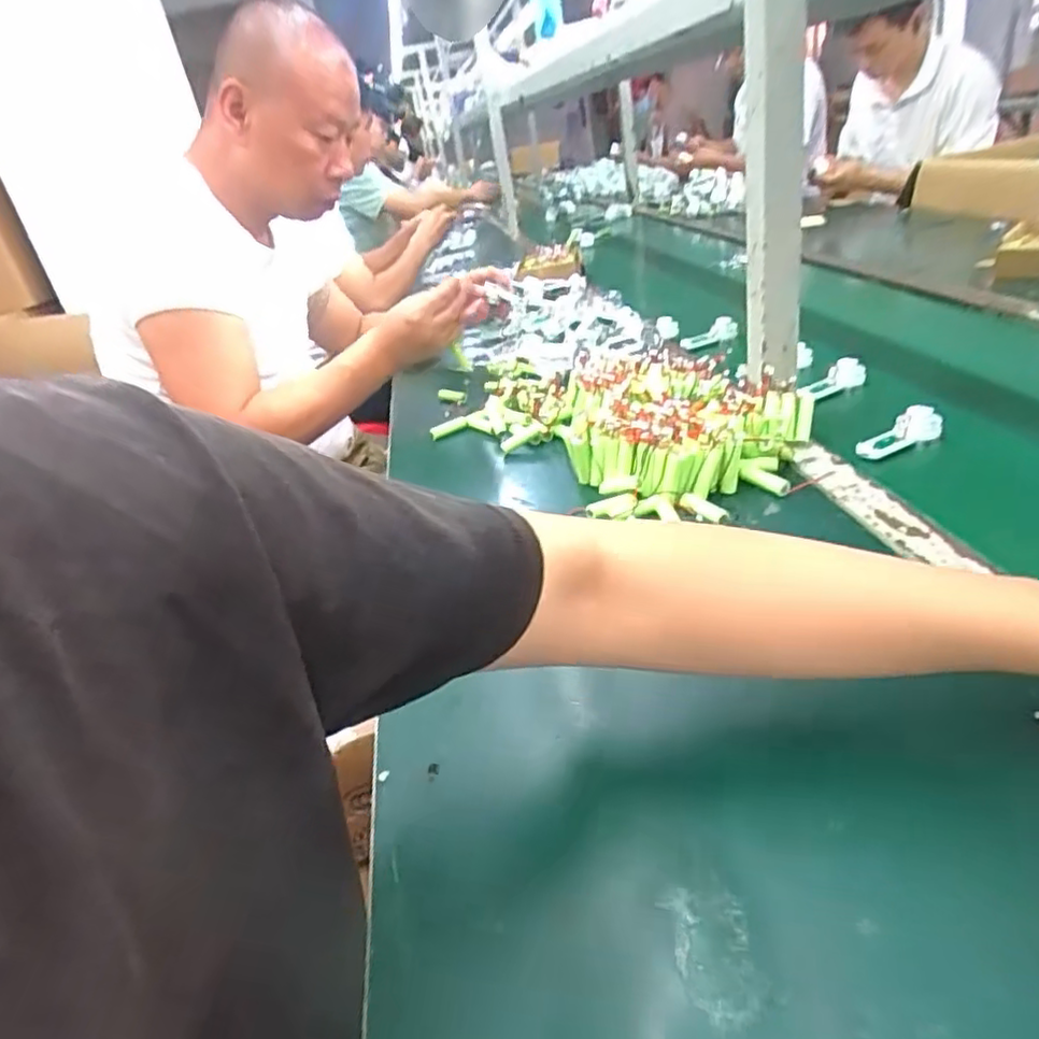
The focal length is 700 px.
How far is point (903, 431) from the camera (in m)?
0.67
